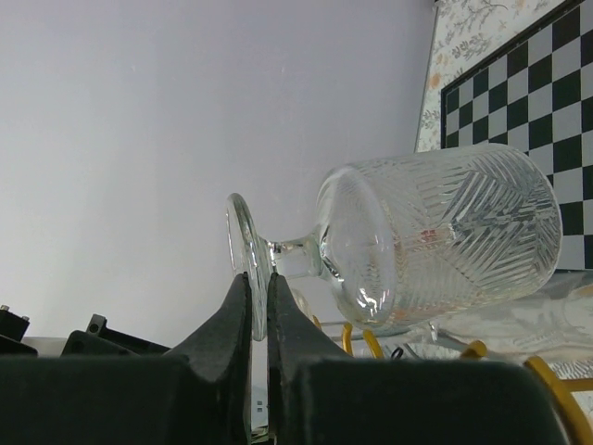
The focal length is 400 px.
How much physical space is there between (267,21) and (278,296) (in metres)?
0.822

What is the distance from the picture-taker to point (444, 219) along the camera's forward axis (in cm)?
14.4

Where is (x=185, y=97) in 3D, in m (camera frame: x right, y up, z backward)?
(-0.231, 0.259, -0.819)

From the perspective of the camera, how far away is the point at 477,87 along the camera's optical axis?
0.620 m

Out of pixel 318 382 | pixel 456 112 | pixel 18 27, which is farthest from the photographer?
pixel 18 27

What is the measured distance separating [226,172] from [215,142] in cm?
7.0

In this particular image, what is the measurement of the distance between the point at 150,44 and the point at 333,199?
2.532 ft

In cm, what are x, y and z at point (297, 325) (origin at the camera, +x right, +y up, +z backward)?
(0.0, -2.3, -9.1)

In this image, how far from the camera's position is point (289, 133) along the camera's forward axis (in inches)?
34.42

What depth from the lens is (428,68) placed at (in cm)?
81.2

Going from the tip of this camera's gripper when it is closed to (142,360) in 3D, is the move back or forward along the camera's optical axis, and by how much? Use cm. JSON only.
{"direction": "back", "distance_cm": 11.5}

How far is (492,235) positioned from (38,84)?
2.945 feet

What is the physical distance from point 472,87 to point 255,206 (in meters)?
0.479

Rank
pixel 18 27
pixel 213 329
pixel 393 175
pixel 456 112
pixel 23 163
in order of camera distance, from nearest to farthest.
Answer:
pixel 213 329 → pixel 393 175 → pixel 456 112 → pixel 18 27 → pixel 23 163

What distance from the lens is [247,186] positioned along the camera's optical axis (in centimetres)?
88.6

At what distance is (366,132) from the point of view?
35.59 inches

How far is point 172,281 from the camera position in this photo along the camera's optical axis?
90.9 centimetres

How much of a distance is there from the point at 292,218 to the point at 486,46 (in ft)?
1.603

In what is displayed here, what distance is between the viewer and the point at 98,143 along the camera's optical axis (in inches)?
31.88

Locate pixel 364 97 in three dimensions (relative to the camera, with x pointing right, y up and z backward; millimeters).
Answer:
(145, 270, -885)

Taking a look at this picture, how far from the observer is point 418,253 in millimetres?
141

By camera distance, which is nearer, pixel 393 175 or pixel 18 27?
pixel 393 175

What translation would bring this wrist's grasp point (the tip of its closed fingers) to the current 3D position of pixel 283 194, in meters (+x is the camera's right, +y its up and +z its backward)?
(-0.019, 0.083, -0.756)

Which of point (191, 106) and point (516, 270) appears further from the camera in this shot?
point (191, 106)

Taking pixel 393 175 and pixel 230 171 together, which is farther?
pixel 230 171

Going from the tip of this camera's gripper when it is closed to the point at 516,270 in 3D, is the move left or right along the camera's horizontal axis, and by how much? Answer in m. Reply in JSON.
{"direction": "right", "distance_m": 0.094}

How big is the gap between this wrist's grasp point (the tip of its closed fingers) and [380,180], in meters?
0.056
